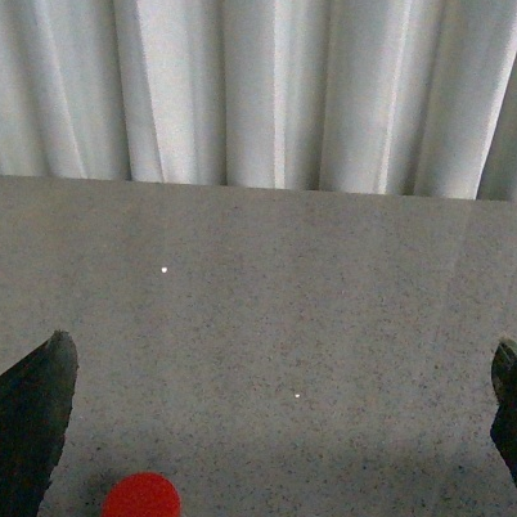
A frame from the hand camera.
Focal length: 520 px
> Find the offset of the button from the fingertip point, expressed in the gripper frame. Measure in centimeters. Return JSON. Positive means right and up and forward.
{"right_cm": -5.2, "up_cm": -16.0, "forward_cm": 6.8}
